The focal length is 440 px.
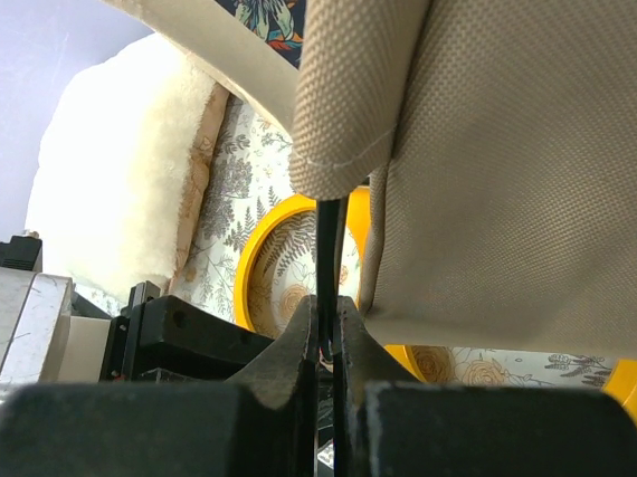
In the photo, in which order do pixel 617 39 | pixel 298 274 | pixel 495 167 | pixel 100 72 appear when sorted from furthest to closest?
pixel 100 72 → pixel 298 274 → pixel 495 167 → pixel 617 39

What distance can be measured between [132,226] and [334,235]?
1.364 feet

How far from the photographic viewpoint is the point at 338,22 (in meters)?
0.065

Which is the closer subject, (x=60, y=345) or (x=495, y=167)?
(x=495, y=167)

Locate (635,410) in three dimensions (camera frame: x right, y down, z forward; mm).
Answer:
(163, 88, 216)

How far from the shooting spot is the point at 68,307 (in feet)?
0.442

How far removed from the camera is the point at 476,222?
0.368ft

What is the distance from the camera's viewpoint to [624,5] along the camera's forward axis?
73 millimetres

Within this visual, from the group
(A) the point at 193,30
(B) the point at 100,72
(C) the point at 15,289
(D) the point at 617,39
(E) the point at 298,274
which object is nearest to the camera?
(D) the point at 617,39

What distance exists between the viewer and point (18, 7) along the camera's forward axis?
0.640 m

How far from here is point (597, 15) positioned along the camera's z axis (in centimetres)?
7.4

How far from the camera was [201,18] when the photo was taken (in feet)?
1.151

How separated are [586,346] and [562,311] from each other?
0.081ft

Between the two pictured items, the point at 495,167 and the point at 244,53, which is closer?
the point at 495,167

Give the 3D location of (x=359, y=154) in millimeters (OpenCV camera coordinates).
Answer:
(7, -15, 80)

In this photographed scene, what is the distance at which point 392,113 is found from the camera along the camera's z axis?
8.1cm

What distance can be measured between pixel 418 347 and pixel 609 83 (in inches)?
10.85

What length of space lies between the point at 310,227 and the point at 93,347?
27.9 centimetres

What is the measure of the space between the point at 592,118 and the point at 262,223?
0.343 metres

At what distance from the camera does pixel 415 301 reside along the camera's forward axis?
13.8 centimetres

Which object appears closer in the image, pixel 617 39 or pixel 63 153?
pixel 617 39

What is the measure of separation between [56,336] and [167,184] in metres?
0.372

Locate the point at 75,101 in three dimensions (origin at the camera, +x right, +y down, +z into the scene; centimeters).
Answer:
(-34.3, -19.4, 62.8)
